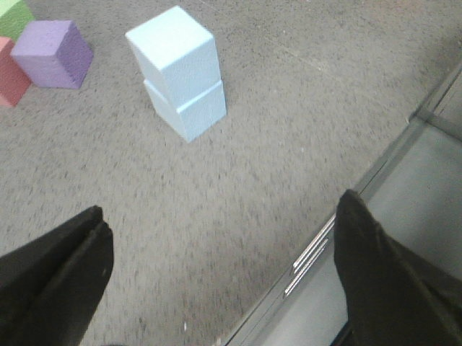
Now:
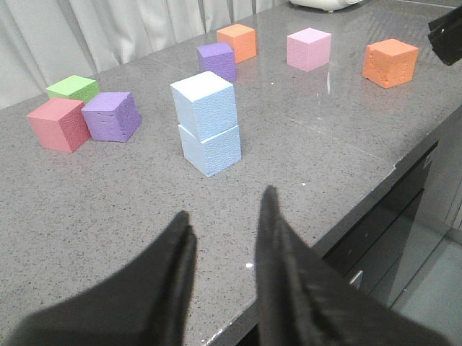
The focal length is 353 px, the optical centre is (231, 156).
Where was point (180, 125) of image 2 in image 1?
[146, 80]
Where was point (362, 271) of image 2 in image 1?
hidden
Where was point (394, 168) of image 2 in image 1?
[407, 123]
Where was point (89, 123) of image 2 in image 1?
[25, 69]
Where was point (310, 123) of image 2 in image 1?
[307, 55]
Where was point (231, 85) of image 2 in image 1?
[211, 37]
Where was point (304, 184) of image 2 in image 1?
[302, 150]
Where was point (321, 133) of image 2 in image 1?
[322, 71]
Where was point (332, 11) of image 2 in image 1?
out of view
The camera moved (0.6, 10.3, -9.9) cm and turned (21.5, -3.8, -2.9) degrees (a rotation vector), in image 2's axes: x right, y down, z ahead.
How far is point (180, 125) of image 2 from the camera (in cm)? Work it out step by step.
Match in image 1: (146, 80)
Lens distortion: small
Corrected for the turn = (146, 80) rotated by (-21.5, 3.8, 2.9) degrees = (172, 211)
Parallax in y = 211 - 125 = 86 px
Pixels from centre = 211 - 156 = 55 px
Depth = (focal length * move down - pixels from centre * move ahead) / parallax = (353 * 10.3 - 55 * (-9.9)) / 86 = (3635.9 - (-544.5)) / 86 = 4180.4 / 86 = 48.6 cm
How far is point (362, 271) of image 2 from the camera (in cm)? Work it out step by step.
Match in image 1: hidden, so can't triangulate
Depth by eye ~ 60.8 cm
